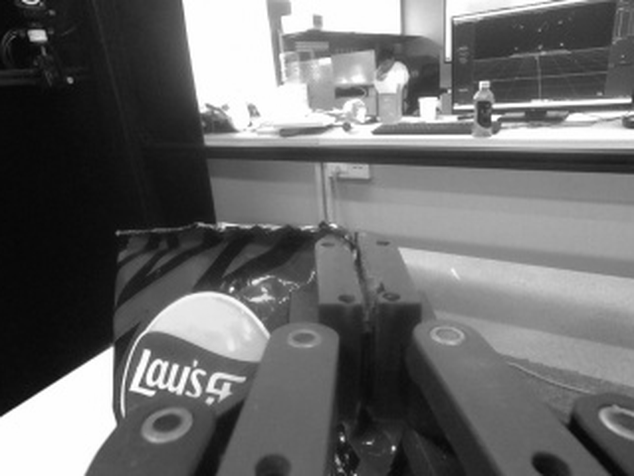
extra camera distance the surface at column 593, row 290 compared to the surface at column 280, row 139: 52 cm
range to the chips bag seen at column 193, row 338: 13 cm
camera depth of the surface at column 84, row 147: 129 cm
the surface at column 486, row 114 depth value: 130 cm
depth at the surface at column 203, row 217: 138 cm
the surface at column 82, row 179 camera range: 130 cm
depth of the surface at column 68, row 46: 119 cm
